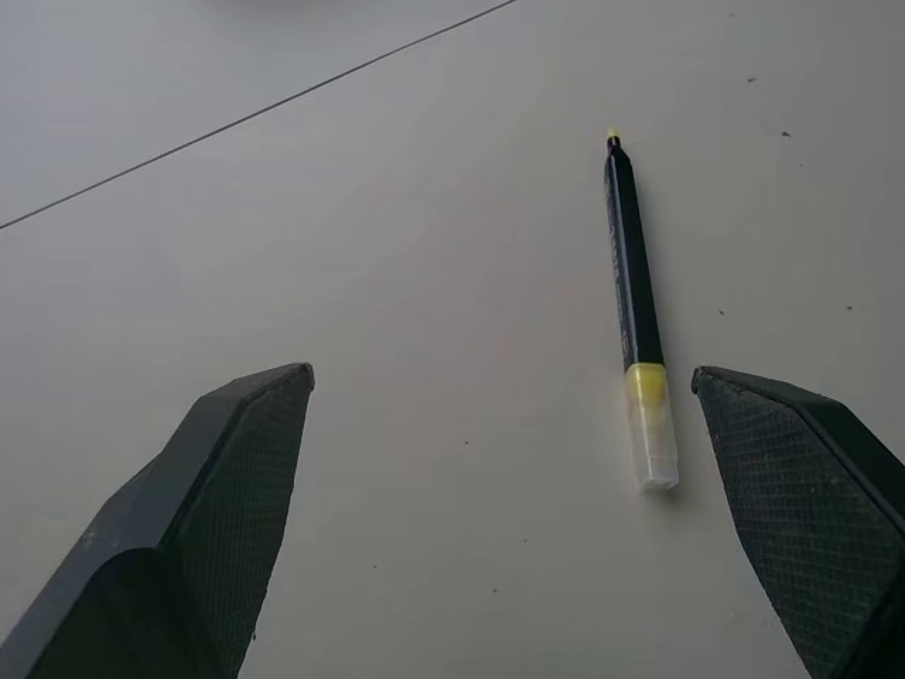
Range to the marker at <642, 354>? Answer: 6.9 inches
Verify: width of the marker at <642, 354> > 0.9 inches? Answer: No
